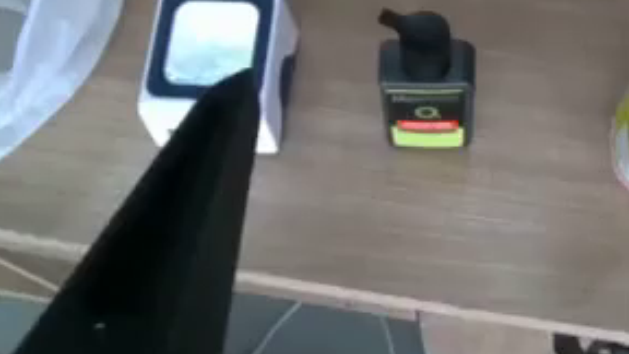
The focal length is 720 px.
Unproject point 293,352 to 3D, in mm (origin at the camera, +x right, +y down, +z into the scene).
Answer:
(-30, 301, 1264)

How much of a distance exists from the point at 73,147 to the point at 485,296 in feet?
1.10

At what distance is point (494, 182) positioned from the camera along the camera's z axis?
534 mm

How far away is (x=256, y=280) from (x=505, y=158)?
0.21m

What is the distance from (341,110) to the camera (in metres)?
0.57

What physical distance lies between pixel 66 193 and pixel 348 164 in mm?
214

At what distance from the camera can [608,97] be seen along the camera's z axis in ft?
1.79

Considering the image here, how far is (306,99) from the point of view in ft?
1.89

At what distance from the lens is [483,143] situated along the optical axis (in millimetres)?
547

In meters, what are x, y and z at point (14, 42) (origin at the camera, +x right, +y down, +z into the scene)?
(-0.246, -0.113, 0.618)

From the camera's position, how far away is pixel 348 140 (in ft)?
1.84

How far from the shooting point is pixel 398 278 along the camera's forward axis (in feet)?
1.70

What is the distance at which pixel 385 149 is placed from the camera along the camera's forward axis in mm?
555

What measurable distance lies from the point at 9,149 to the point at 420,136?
0.32m

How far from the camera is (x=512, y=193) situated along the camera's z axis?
20.83 inches

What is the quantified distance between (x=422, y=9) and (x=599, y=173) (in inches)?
7.90

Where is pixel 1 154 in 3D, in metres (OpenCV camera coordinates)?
(-0.240, -0.019, 0.586)

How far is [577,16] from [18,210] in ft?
1.54
